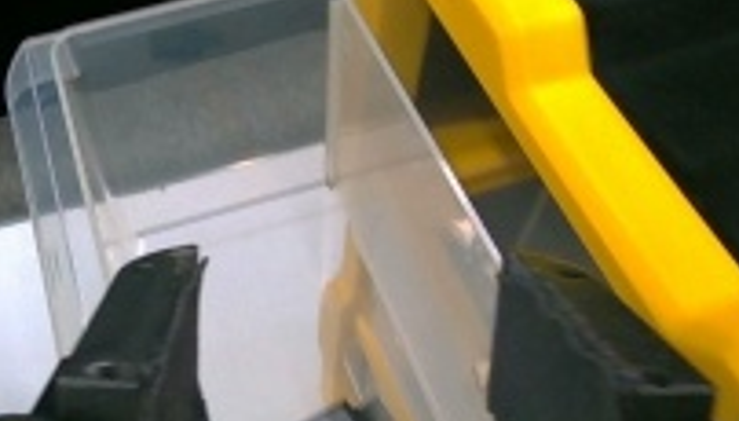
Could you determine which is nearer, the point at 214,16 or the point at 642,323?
the point at 642,323

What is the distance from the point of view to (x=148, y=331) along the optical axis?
0.254ft

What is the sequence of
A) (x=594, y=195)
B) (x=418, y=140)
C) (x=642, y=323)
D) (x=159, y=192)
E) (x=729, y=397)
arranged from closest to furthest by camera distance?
(x=642, y=323), (x=729, y=397), (x=594, y=195), (x=418, y=140), (x=159, y=192)

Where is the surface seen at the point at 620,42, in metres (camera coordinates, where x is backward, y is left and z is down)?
(-0.155, -0.045, -0.031)

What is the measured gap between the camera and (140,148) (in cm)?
19.6

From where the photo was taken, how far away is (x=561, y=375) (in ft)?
0.271

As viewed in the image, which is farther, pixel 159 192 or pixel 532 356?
pixel 159 192

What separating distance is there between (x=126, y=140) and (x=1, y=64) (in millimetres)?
987

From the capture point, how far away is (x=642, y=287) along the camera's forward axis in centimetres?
13.2

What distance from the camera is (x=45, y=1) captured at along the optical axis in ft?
3.269

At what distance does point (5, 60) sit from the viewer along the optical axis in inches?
41.45

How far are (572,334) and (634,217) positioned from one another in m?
0.059

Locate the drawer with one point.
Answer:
[228,250]

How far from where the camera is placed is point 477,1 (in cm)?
15.5

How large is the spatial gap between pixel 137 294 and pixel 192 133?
4.75 inches

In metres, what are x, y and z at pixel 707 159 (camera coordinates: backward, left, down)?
(-0.143, -0.056, -0.008)

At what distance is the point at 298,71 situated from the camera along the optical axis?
20.3cm

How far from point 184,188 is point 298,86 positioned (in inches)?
1.64
